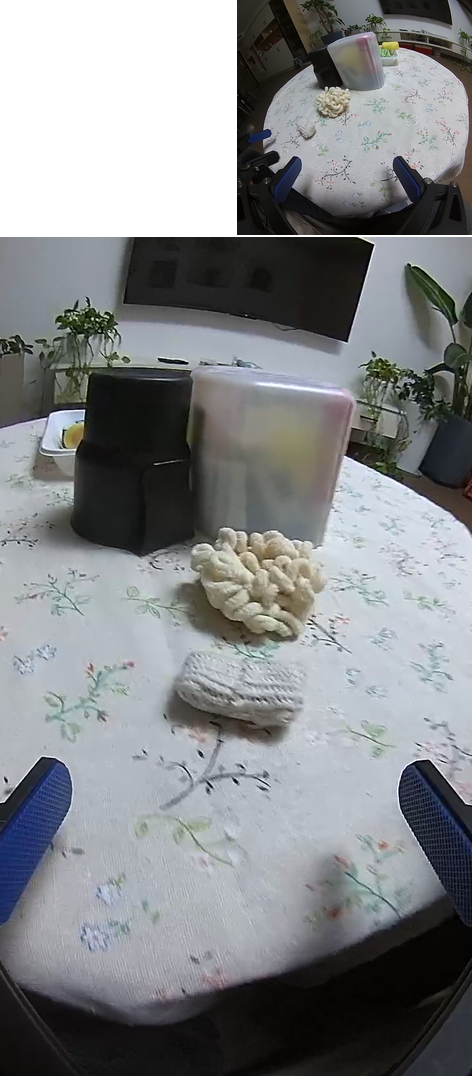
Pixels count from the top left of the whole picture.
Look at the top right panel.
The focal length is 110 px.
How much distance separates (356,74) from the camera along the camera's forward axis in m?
0.226

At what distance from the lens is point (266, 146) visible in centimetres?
20.4

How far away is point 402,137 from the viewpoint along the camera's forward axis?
0.508 ft

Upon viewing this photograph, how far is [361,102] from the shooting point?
22.6 cm

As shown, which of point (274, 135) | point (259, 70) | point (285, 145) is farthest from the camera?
point (259, 70)

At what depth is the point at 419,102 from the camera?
19.3 centimetres

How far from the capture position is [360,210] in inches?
4.00

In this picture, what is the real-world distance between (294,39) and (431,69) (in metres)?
2.795

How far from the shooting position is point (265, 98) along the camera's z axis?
1.856 meters

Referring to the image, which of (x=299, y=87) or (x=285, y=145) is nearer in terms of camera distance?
(x=285, y=145)

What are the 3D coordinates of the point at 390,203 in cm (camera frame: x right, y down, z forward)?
(4.7, 10.3, 10.1)

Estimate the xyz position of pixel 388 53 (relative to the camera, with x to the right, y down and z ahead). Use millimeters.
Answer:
(119, -221, 323)

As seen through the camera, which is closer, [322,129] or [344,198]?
[344,198]

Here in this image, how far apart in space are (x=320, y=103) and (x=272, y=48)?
11.353 ft

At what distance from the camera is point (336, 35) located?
1.573m

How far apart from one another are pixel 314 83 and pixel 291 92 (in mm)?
96

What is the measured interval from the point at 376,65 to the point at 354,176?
0.206 m

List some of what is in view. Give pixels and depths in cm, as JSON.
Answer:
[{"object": "white tray", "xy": [390, 59], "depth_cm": 29.3}]
